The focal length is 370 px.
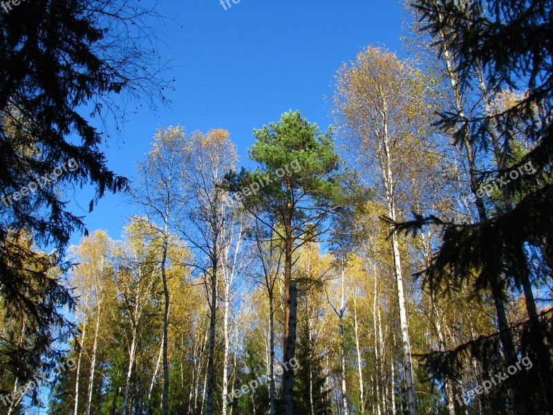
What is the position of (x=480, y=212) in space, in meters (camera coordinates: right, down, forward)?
(3.79, 0.10, 6.85)

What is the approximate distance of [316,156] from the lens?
11664 mm

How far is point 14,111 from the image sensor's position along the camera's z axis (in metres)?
5.76

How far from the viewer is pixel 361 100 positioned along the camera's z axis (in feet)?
38.5

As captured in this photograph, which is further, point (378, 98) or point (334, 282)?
point (334, 282)

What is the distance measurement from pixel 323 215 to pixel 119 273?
7825mm

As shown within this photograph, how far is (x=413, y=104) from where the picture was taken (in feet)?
35.6

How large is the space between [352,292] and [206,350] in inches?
374

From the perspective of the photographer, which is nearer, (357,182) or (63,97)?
(63,97)

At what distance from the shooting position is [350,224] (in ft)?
38.1

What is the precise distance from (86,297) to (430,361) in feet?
59.9

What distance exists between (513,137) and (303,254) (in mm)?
15670

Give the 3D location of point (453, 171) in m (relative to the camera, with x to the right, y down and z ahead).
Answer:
(4.60, -0.94, 9.54)

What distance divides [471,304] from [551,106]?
1062 cm

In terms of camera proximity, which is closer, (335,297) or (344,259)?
(344,259)

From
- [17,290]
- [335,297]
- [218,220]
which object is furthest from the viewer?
[335,297]

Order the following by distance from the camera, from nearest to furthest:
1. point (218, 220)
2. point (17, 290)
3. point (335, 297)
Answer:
point (17, 290) → point (218, 220) → point (335, 297)

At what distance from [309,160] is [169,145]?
5.19 m

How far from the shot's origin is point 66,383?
22250mm

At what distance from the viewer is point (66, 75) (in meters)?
4.24

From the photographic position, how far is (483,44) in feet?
12.6

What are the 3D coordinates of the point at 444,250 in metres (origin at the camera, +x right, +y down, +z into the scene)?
(1.87, 0.48, 4.11)

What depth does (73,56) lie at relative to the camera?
412 centimetres
